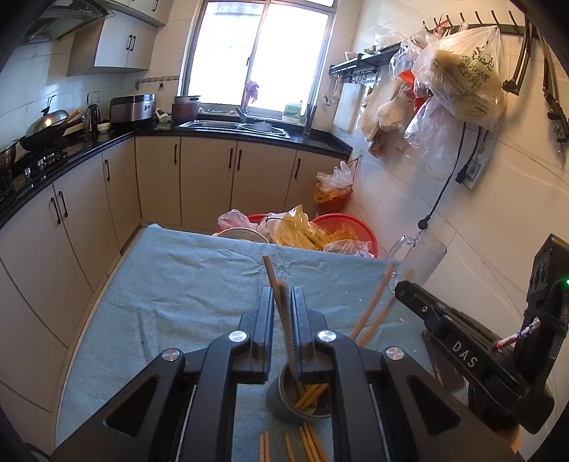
I'm checking: the grey metal utensil holder at pixel <287, 403> further than 35 cm from the camera? (yes/no) -> No.
Taking depth into account, what's the distance between the grey metal utensil holder at pixel <287, 403> and pixel <147, 107>? -> 163.9 cm.
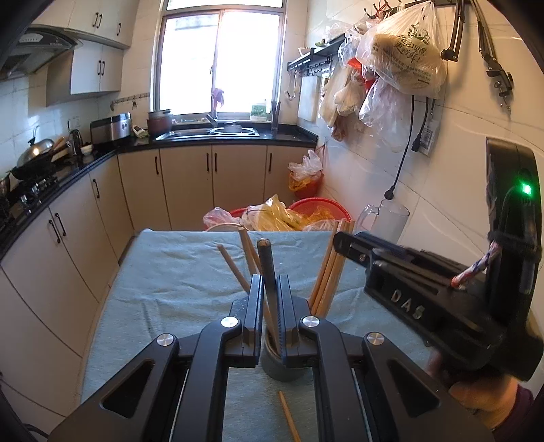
I'm checking: pixel <238, 196> further than 65 cm from the camera? (yes/no) -> Yes.
Taking depth into account, what's the distance between pixel <219, 181> and pixel <367, 180>? -> 97.0 cm.
